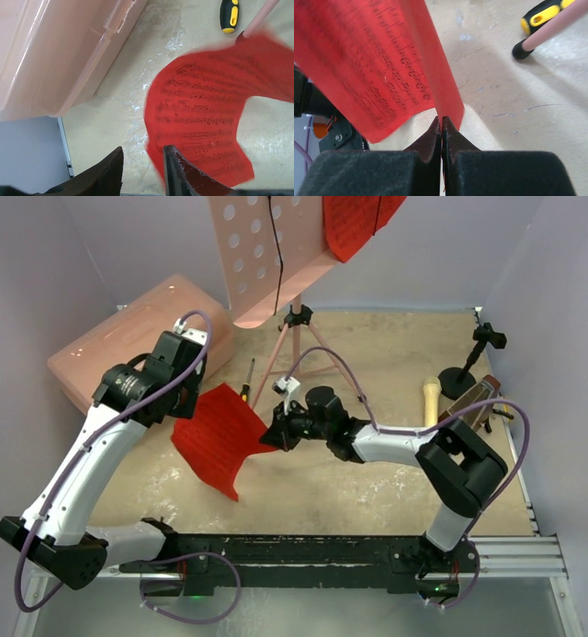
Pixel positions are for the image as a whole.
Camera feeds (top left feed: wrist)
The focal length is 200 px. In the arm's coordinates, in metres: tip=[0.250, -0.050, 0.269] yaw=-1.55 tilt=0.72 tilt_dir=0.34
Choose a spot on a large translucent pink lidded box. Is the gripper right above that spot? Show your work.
Large translucent pink lidded box: at (25, 51)
Spot straight below the gripper: (187, 107)
Gap right in the image ≈ -0.157 m
Gap up in the image ≈ 0.081 m
Image right, in the arm's axes = (cos(yaw), sin(yaw)) = (cos(-1.55), sin(-1.55)) = (0.021, -1.000)
Image up, in the arm's axes = (-sin(yaw), cos(yaw)) = (1.000, 0.021)
Move = gap right * image right + gap up * image up = -0.157 * (0.021, -1.000) + 0.081 * (1.000, 0.021) = (0.078, 0.159) m
Goal = tip + move = (0.250, -0.050) + (0.078, 0.159) = (0.328, 0.109) m
Length of the move = sqrt(0.078^2 + 0.159^2) = 0.177 m
Lined up (within 0.02 m)? 0.177 >= 0.02, so no
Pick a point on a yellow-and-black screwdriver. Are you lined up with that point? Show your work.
Yellow-and-black screwdriver: at (228, 16)
Spot straight below the gripper: (187, 107)
Gap right in the image ≈ 0.066 m
Gap up in the image ≈ 0.153 m
Image right, in the arm's axes = (cos(yaw), sin(yaw)) = (cos(-1.55), sin(-1.55)) = (0.021, -1.000)
Image up, in the arm's axes = (-sin(yaw), cos(yaw)) = (1.000, 0.021)
Move = gap right * image right + gap up * image up = 0.066 * (0.021, -1.000) + 0.153 * (1.000, 0.021) = (0.154, -0.063) m
Goal = tip + move = (0.250, -0.050) + (0.154, -0.063) = (0.404, -0.113) m
Length of the move = sqrt(0.154^2 + (-0.063)^2) = 0.166 m
Lined up (within 0.02 m)? 0.166 >= 0.02, so no
